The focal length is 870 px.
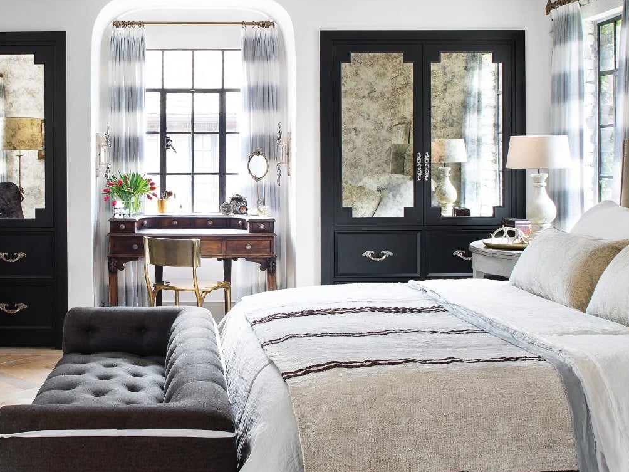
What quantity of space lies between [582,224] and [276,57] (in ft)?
12.0

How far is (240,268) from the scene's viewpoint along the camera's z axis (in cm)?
736

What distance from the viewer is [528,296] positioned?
12.1 feet

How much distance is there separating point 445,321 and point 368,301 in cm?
45

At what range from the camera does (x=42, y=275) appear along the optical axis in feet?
19.3

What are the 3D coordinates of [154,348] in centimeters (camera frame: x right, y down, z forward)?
(-68, 47, 363)

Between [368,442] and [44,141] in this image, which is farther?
[44,141]

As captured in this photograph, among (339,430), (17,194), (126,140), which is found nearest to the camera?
(339,430)

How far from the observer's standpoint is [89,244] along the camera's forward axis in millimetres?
5936

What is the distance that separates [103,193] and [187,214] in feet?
2.27

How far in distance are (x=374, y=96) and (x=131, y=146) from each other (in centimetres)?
217

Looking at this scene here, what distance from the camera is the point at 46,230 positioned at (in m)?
5.86

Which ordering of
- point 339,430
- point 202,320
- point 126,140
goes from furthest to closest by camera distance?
point 126,140, point 202,320, point 339,430

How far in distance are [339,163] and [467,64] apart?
110cm

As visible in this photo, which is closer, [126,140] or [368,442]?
[368,442]

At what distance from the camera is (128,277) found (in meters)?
7.04

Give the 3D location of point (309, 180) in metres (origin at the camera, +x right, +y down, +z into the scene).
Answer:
(-0.05, -0.38, 6.07)

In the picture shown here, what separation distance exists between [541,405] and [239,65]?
5784mm

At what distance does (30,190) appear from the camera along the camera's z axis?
5.85 metres

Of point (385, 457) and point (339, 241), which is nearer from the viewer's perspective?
point (385, 457)

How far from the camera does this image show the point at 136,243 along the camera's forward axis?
6215 mm

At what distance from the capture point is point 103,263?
663 centimetres

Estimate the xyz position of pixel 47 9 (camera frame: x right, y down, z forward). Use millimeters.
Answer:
(-1827, -1563, 5830)
